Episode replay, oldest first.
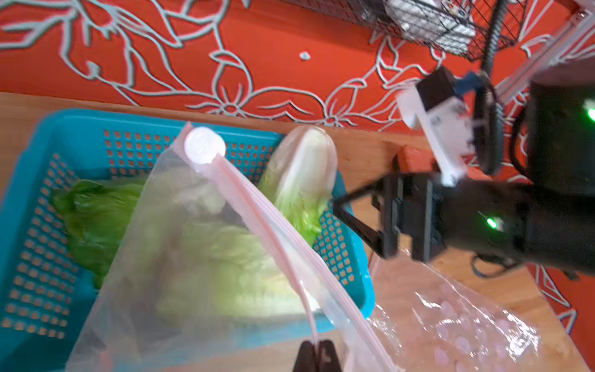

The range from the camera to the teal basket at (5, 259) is 22.9 cm.
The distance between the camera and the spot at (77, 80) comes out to 45.3 cm.
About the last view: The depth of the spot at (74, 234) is 27.7 cm.
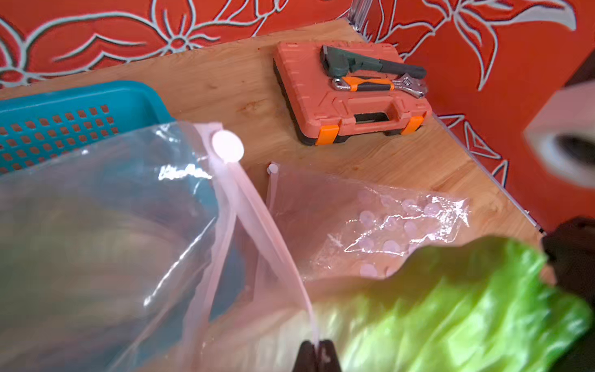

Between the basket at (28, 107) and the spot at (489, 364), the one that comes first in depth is the spot at (489, 364).
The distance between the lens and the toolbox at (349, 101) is 46.6 cm.
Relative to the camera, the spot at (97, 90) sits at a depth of 30.4 cm.
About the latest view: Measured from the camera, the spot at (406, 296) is 10.9 cm away.
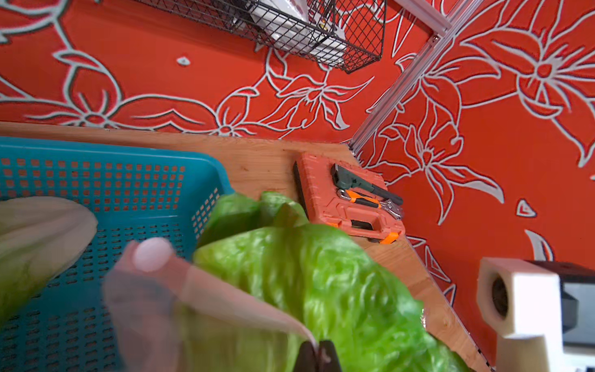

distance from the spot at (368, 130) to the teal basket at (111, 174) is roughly 72.0 cm
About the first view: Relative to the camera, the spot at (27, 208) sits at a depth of 25.5 cm.
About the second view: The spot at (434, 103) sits 66.6 cm from the camera.
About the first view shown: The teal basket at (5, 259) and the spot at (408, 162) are 59.4 cm apart.
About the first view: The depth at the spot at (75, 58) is 42.8 cm.
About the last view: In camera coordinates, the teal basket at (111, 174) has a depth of 36.3 cm.
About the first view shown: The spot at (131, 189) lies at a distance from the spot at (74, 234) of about 6.2 cm.
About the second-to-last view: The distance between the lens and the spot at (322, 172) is 45.2 cm.
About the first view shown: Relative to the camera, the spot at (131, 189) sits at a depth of 30.3 cm.
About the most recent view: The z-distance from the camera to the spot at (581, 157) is 51.1 cm.
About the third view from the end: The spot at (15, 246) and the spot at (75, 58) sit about 30.5 cm from each other.
